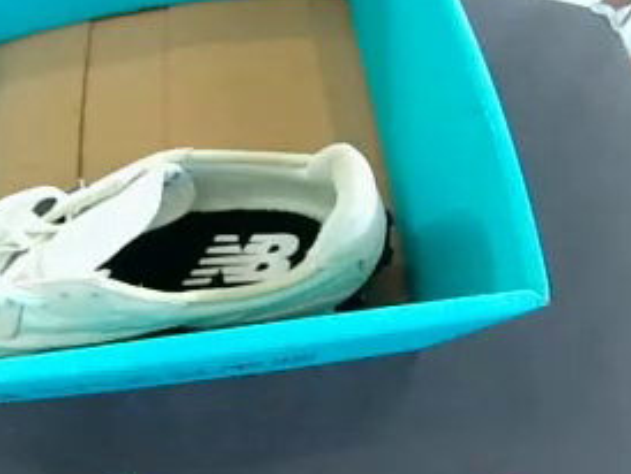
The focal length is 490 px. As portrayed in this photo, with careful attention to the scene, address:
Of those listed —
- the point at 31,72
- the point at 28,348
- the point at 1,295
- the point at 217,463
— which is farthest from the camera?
the point at 31,72

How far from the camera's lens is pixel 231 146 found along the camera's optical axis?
0.32m

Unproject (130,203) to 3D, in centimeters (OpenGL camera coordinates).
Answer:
(-7.3, 1.5, -18.2)

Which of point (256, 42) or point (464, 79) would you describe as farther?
point (256, 42)

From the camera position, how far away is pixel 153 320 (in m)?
0.19

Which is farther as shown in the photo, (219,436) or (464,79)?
(219,436)

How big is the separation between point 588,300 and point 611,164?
0.442 ft

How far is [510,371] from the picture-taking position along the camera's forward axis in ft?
0.98

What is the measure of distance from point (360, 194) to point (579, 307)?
23.3 centimetres

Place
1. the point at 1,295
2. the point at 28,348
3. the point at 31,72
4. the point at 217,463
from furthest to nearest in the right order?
the point at 31,72 > the point at 217,463 > the point at 28,348 > the point at 1,295

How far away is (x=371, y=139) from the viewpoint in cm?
33.5

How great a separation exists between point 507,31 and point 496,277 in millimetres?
313

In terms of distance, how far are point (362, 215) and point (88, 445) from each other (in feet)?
0.71

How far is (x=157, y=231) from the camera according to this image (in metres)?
0.25

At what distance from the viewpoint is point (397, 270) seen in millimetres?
307

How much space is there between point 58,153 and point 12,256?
129mm

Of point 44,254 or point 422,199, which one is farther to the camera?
point 422,199

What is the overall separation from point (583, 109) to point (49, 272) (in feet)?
1.41

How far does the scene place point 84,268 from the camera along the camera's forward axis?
0.18 m

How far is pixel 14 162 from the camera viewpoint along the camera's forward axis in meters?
0.30

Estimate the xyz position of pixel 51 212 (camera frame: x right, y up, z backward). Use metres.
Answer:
(-0.121, 0.015, -0.201)

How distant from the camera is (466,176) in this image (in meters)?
0.22

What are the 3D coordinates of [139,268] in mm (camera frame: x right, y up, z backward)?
(-91, -14, -238)
